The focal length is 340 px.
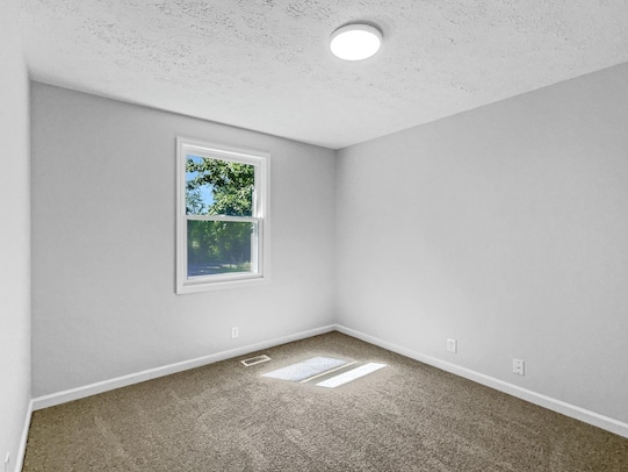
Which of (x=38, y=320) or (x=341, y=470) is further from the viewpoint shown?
(x=38, y=320)

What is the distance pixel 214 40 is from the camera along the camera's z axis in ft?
6.79

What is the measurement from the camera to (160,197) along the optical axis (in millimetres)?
3172

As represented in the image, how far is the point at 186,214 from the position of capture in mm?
3387

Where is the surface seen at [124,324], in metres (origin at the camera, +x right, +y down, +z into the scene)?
(-1.71, 0.80, 2.95)

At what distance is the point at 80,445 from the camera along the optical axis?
2101mm

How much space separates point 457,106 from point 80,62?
10.2ft

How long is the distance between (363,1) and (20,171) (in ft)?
7.23

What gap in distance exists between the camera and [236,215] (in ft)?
12.5

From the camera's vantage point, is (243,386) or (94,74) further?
(243,386)

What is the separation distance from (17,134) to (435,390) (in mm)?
3607

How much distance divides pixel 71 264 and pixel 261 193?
80.3 inches

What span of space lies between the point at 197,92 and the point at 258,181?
1.36 m

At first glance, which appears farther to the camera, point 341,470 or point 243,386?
point 243,386

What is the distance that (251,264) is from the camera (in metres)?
4.00

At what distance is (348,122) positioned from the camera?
3613 millimetres

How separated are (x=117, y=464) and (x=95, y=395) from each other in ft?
3.42

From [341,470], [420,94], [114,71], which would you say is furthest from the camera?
[420,94]

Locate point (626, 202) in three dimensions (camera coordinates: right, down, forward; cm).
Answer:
(217, -23, 248)

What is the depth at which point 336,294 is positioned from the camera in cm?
476

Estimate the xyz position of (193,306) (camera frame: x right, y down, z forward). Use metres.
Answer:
(-1.25, 0.72, 3.39)

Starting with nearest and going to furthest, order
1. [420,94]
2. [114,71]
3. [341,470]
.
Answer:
[341,470], [114,71], [420,94]

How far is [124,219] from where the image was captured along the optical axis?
295 centimetres
